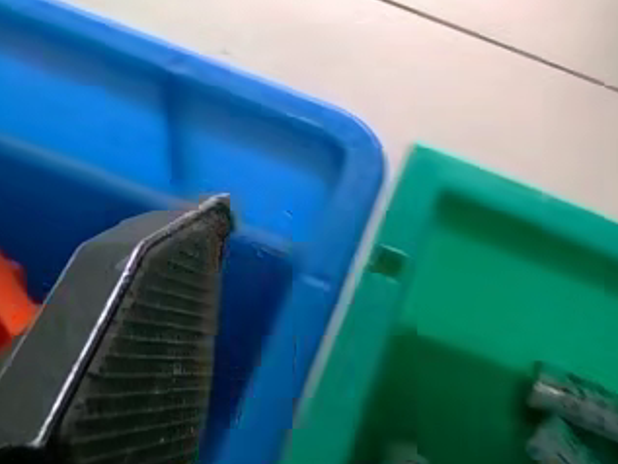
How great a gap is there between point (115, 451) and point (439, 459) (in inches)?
6.38

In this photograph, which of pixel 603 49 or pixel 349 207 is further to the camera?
pixel 603 49

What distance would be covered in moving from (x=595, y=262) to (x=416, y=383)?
7.0cm

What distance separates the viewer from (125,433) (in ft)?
0.227

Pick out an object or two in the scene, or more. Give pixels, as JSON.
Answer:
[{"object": "green bin", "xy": [457, 277]}]

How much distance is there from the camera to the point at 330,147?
187 mm

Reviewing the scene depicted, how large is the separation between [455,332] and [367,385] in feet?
0.230

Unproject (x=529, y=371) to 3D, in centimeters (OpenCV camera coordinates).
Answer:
(6.6, 4.1, 22.6)

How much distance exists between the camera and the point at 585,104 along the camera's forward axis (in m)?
0.290

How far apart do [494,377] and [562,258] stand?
0.202 feet

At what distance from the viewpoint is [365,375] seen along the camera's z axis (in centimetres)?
16.0

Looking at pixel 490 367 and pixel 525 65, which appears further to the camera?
pixel 525 65

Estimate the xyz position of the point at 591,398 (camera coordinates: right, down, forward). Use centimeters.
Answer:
(8.1, 4.8, 21.5)

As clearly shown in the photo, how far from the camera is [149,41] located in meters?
0.190

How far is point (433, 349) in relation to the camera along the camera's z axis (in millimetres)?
228

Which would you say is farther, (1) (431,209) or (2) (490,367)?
(2) (490,367)

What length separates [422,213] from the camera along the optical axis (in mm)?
172

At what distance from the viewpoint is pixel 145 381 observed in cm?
7.3
